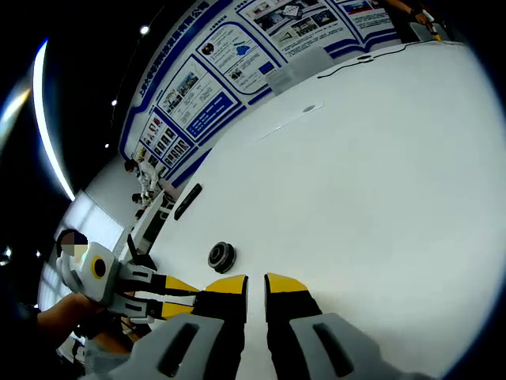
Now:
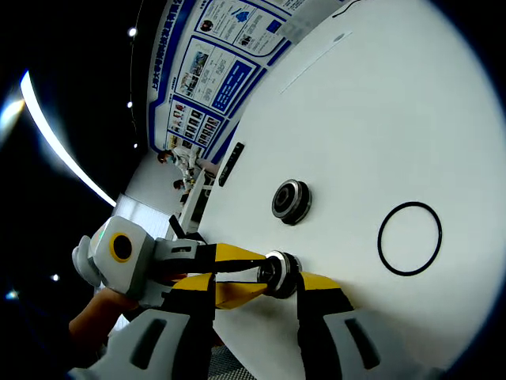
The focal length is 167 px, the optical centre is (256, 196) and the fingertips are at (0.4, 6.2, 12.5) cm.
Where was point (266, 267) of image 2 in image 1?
[198, 297]
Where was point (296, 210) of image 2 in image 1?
[222, 265]
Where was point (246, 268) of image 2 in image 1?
[185, 295]
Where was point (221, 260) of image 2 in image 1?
[169, 288]
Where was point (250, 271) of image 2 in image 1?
[188, 297]
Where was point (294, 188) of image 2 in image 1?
[224, 249]
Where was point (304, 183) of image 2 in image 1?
[232, 246]
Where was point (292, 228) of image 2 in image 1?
[219, 274]
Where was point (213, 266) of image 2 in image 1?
[163, 290]
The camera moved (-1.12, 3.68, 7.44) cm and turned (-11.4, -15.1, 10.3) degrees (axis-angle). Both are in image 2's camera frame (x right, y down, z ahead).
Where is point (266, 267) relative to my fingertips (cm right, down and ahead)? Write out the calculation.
Match in image 1: (198, 297)
Lens distortion: too large to triangulate
Depth by eye: about 13.9 cm
Right of the camera: about 0.9 cm
Down from the camera: about 6.3 cm
From the fingertips = (right, down, depth) - fingertips = (0.9, 6.3, 13.9) - (0.4, 6.2, 12.5) = (0.5, 0.1, 1.4) cm
If I closed now, would that point be between the fingertips? maybe
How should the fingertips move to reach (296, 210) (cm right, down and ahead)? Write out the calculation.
Match in image 1: (222, 265)
Lens distortion: too large to triangulate
Depth by eye: about 14.9 cm
Right of the camera = (x - centre x) * depth / focal length = (296 - 256) * 14.9 / 167 = 3.6 cm
Down from the camera = (y - centre y) * depth / focal length = (210 - 196) * 14.9 / 167 = 1.2 cm
From the fingertips = (right, down, depth) - fingertips = (3.6, 1.2, 14.9) - (0.4, 6.2, 12.5) = (3.2, -5.0, 2.4) cm
If I closed now, would that point be between the fingertips? no
